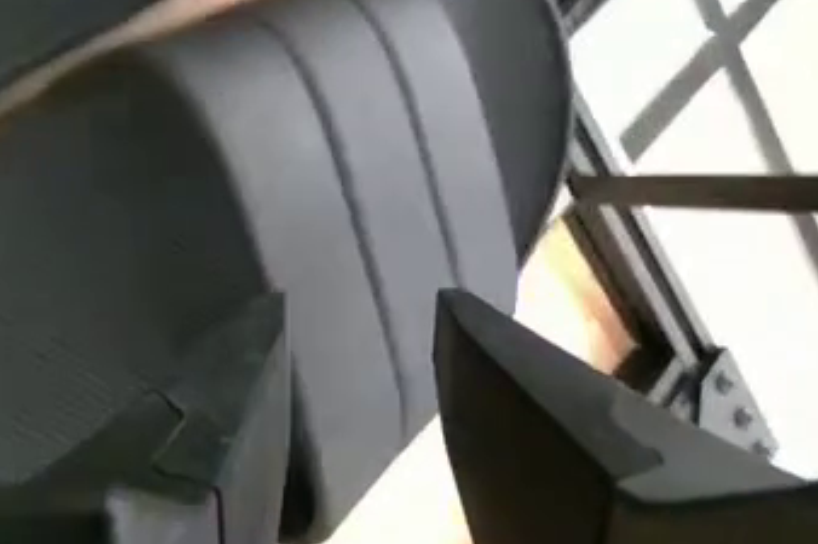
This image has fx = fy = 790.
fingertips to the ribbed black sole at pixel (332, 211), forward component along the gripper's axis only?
The ribbed black sole at pixel (332, 211): 2.5 inches.
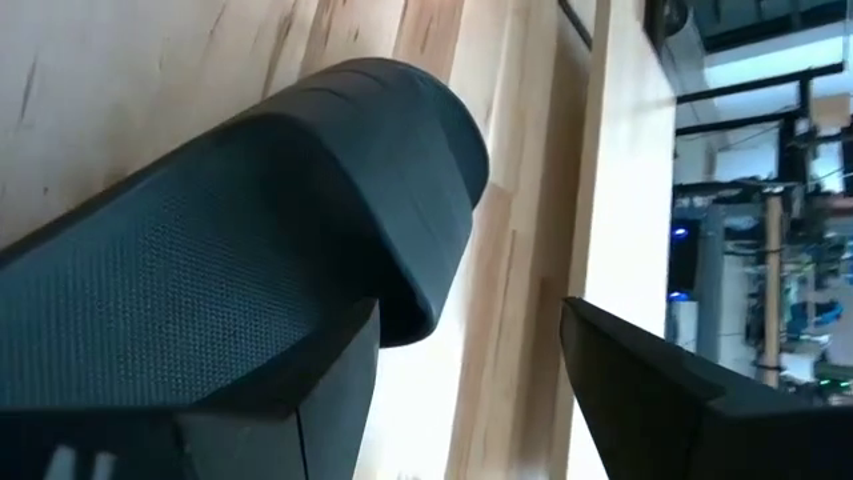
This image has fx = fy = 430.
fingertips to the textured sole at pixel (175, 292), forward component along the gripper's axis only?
The textured sole at pixel (175, 292): 1.0 inches.
